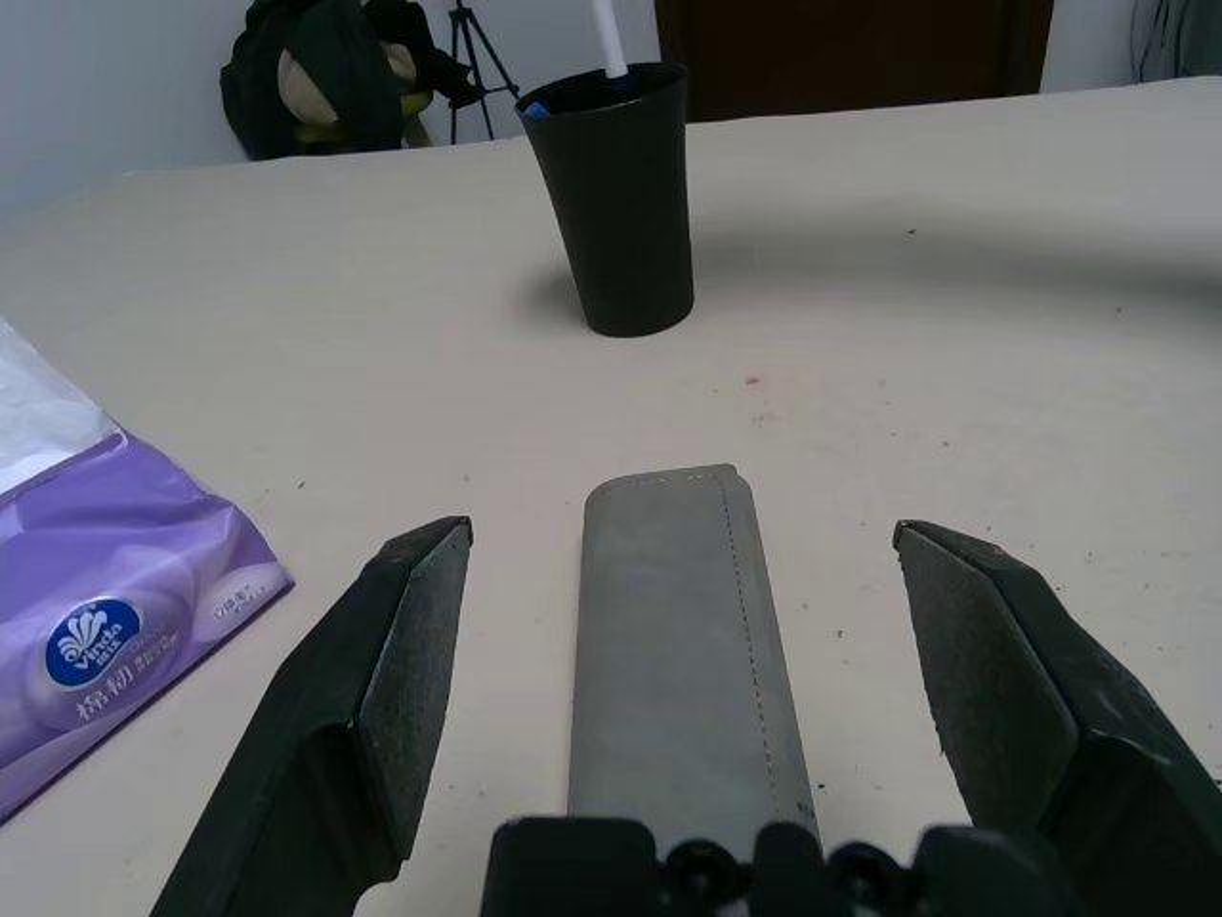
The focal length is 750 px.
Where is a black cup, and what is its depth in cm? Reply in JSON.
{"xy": [608, 142], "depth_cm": 31.9}
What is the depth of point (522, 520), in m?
0.29
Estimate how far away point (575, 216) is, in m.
0.35
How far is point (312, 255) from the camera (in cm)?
59.1
